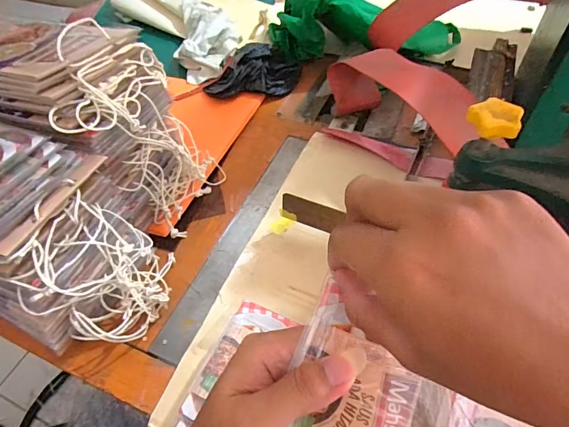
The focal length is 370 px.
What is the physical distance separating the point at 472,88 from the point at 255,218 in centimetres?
44.0

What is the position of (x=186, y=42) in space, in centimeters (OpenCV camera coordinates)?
(-20.3, -35.6, 77.8)

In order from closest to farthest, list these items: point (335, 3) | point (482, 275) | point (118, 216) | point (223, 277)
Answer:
point (482, 275) < point (118, 216) < point (223, 277) < point (335, 3)

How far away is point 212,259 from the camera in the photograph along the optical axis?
1.617 ft

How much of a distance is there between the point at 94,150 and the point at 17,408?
1.24 metres

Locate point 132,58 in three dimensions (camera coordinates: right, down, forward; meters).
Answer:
(-0.163, -0.166, 0.402)

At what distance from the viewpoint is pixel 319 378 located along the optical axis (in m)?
0.21

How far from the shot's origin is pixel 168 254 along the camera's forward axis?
1.622 feet

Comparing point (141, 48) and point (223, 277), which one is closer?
point (141, 48)

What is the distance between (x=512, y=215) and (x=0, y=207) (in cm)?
35.7

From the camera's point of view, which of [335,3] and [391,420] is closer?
[391,420]

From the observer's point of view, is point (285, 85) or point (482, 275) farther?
point (285, 85)

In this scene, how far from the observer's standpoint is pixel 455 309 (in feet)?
0.47

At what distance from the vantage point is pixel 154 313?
0.44m

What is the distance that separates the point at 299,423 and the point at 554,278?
15.8 centimetres

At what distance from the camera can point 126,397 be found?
394 mm

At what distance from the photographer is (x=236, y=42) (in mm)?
850

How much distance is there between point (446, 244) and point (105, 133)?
356 millimetres

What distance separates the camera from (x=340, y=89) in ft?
2.05

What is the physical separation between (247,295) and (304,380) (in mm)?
246

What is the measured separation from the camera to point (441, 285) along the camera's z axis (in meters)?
0.14

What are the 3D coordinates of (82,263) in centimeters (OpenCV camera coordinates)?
(-20.8, 5.1, 38.6)

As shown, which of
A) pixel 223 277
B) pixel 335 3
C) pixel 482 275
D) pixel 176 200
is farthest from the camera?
pixel 335 3
